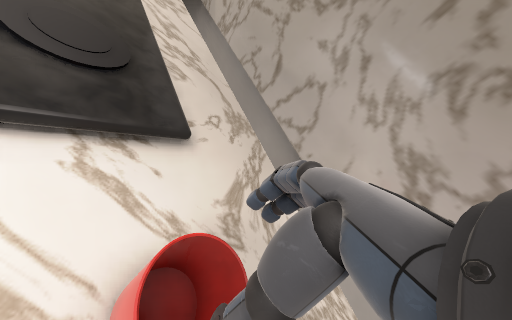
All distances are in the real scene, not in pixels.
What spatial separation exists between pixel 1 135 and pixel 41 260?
12.8cm

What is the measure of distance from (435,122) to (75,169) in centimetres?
59.6

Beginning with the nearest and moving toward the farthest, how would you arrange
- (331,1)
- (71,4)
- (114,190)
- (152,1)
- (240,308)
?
(240,308), (114,190), (71,4), (331,1), (152,1)

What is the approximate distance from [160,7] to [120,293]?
0.760 metres

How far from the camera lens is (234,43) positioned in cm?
80.2

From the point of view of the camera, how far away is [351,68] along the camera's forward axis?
495mm

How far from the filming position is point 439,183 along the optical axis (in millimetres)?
383

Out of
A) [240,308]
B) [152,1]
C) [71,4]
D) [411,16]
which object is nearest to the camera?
[240,308]

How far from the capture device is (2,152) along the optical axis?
0.174m

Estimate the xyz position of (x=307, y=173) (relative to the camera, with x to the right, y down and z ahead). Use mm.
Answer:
(28, 7, 103)

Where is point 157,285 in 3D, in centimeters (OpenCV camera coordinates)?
(-9.4, 11.9, 18.0)

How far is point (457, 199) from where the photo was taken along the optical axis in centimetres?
36.6

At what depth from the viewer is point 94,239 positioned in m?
0.178

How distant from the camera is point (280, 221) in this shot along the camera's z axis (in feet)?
1.182

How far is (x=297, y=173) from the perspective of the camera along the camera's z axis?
11.9cm

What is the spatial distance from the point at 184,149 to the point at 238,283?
0.733 ft

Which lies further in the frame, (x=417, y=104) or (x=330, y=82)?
(x=330, y=82)

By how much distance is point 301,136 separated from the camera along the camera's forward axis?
58.9 cm

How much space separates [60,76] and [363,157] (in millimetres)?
568

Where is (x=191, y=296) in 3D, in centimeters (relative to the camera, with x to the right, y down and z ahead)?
(-6.5, 13.8, 19.2)

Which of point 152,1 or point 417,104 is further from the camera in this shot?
point 152,1

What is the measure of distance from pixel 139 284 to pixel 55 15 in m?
0.381

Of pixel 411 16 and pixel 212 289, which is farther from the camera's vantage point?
pixel 411 16
